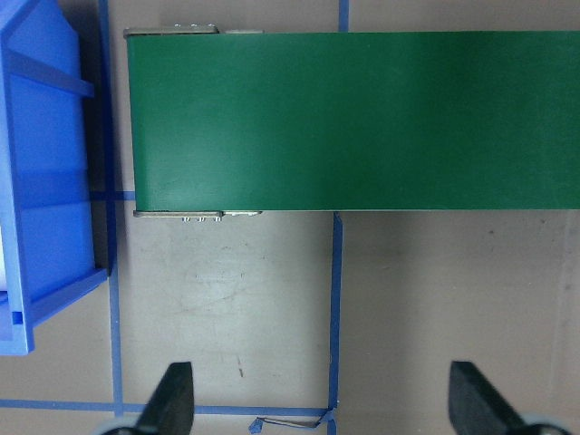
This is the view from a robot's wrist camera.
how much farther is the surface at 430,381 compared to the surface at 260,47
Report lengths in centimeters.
Roughly 10.6 centimeters

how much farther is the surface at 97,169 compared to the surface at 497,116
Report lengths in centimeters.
Roughly 8.1 centimeters

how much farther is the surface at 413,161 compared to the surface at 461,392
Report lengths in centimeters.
Roughly 22.9 centimeters

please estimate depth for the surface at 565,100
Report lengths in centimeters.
Roughly 35.4 centimeters

